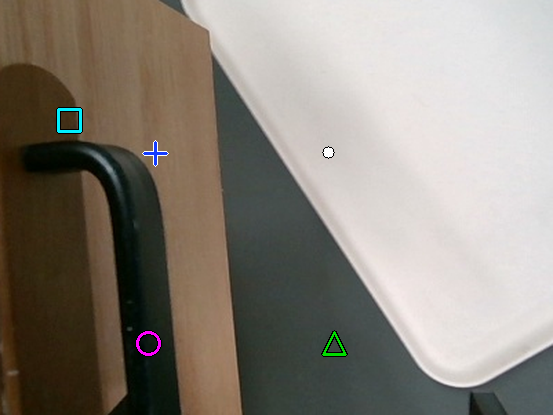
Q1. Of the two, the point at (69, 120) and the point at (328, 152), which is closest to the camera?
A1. the point at (69, 120)

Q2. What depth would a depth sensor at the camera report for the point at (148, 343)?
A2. 12.6 centimeters

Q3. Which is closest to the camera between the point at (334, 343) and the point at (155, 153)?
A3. the point at (155, 153)

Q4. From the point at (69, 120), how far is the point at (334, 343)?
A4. 28.8 centimeters

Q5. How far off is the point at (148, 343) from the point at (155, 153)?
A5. 10.2 centimeters

